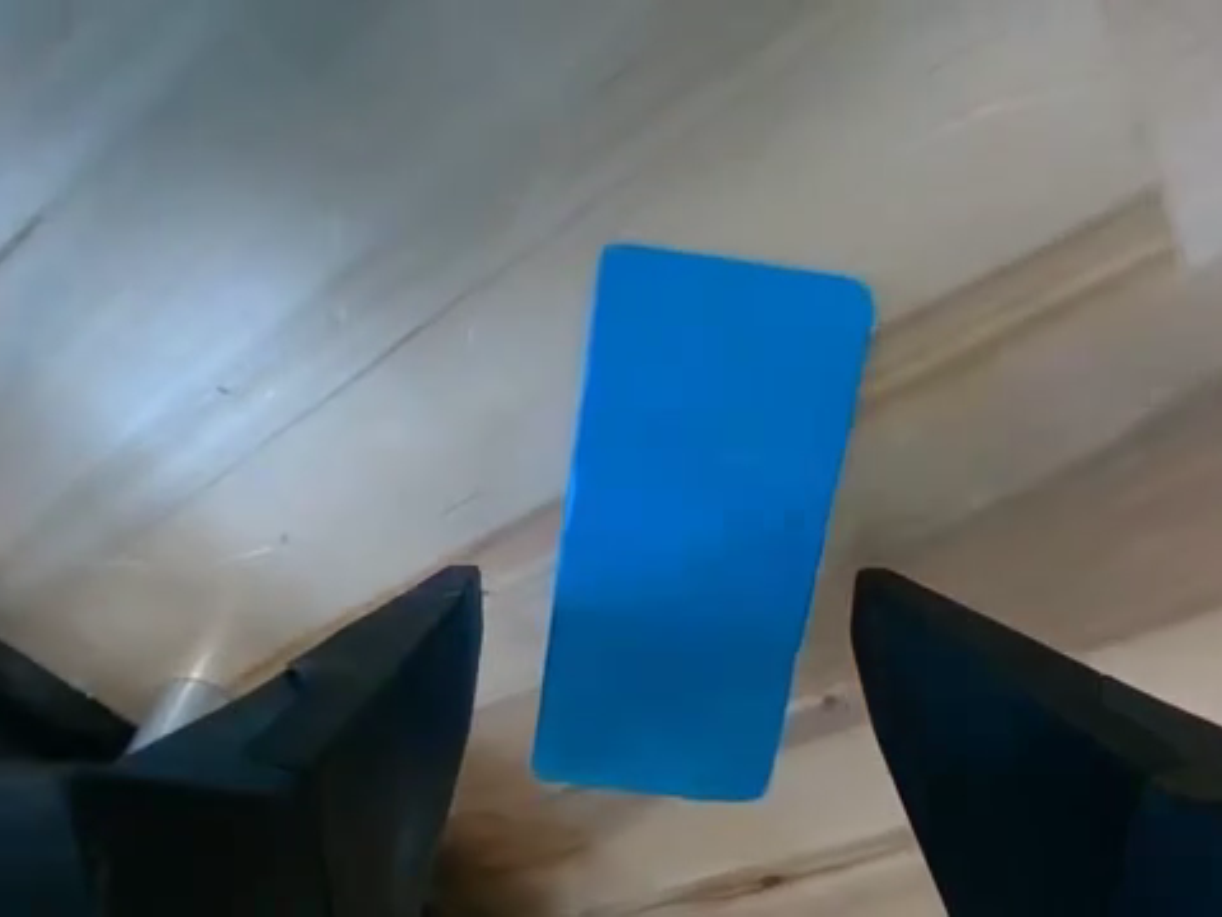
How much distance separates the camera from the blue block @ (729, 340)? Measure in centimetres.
8.8 cm from the camera.
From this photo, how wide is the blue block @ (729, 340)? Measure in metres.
Around 0.030 m, I'd say.
